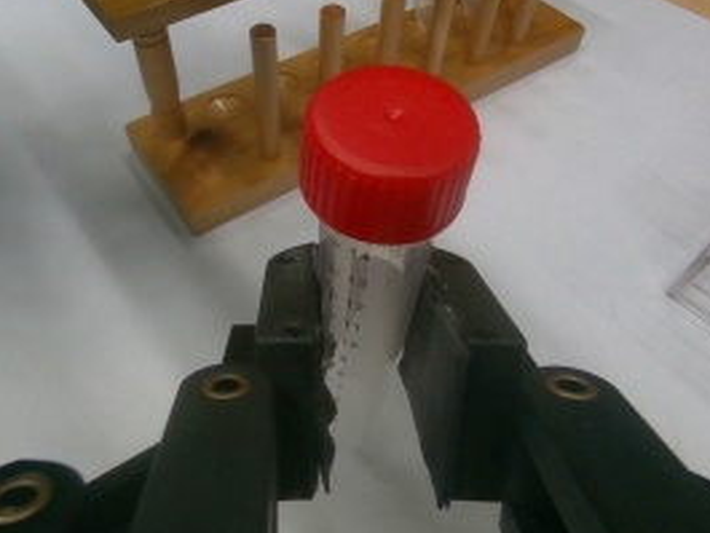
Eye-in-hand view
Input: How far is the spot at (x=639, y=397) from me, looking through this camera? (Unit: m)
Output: approximately 0.211 meters
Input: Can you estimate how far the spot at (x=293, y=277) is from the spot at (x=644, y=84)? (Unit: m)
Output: approximately 0.298 meters
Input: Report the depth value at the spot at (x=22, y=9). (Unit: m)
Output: approximately 0.343 meters
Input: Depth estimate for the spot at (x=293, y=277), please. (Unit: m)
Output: approximately 0.091 meters
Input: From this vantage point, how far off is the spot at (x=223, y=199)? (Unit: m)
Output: approximately 0.237 meters
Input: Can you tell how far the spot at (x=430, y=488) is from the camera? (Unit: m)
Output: approximately 0.188 meters
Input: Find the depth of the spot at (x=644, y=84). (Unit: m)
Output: approximately 0.321 meters
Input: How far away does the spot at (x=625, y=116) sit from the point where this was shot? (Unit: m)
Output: approximately 0.304 meters
